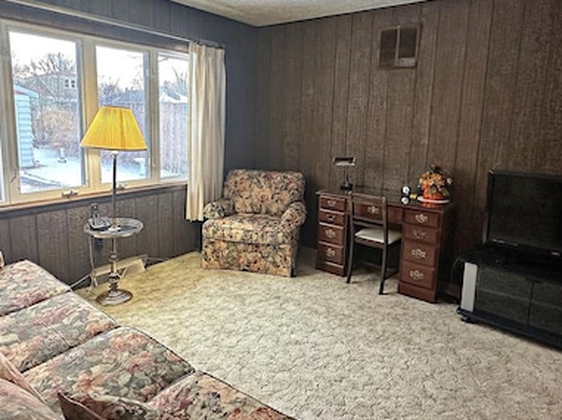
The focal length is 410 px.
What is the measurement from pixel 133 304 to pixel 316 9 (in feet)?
10.2

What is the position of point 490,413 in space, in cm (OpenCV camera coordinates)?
(106, 102, 216)

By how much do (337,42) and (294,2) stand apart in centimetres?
66

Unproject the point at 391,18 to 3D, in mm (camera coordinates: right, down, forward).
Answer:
(1025, -1787, 3637)

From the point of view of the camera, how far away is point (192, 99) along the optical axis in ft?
12.7

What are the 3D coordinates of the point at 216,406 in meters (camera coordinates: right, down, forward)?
(-0.23, 0.68, 1.49)

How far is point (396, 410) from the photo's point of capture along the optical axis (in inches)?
85.1

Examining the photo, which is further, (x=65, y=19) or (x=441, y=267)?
(x=441, y=267)

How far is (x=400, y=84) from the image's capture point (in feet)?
12.1

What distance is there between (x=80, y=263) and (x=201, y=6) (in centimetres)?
260

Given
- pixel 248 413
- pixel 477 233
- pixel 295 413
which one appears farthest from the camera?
pixel 477 233

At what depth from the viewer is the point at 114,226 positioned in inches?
123

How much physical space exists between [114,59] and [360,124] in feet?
7.74

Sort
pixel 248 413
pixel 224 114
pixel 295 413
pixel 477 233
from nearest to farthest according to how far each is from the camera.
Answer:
1. pixel 248 413
2. pixel 295 413
3. pixel 477 233
4. pixel 224 114

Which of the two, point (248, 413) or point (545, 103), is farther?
point (545, 103)

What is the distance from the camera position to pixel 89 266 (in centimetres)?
342

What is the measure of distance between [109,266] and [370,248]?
246 centimetres

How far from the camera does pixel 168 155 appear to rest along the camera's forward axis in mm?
4053

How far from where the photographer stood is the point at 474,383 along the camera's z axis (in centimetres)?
239

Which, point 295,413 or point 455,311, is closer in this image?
point 295,413

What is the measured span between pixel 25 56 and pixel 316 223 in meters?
3.07

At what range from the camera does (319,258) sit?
4050 millimetres

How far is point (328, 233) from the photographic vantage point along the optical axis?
3927 mm
